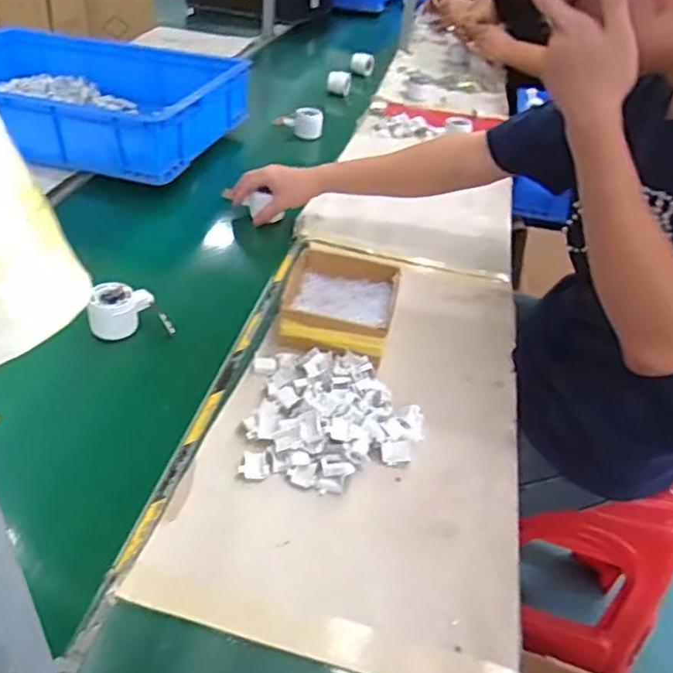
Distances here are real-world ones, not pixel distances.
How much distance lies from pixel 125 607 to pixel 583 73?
67.3cm

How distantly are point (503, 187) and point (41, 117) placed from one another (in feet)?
2.813

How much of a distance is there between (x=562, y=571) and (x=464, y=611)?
1025 millimetres

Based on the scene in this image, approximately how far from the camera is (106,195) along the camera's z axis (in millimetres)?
1153

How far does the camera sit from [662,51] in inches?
29.04

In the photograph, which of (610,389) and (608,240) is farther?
(610,389)

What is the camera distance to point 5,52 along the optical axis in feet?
4.817

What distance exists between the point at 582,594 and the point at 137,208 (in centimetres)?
126.6

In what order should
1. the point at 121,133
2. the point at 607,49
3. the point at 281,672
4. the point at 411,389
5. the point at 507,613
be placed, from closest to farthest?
the point at 281,672 → the point at 507,613 → the point at 607,49 → the point at 411,389 → the point at 121,133

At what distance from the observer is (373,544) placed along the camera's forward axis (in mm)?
579

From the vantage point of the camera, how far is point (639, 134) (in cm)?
83.3

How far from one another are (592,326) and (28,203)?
2.554ft

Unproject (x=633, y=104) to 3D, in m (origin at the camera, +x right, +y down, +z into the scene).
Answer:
(0.379, -0.296, 0.825)

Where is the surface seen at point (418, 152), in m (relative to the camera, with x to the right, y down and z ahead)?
(0.149, -0.335, 1.152)

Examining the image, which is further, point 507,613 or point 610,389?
point 610,389

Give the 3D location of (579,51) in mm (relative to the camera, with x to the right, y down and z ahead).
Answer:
(248, -292, 659)

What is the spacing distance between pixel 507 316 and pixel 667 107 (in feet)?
1.061

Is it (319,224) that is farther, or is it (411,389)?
(319,224)

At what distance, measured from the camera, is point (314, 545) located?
22.37 inches

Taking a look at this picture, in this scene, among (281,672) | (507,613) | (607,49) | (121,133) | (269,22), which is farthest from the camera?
(269,22)

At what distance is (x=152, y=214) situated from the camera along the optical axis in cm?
112.9

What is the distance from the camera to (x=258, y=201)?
1073 mm

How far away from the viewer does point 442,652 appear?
504mm
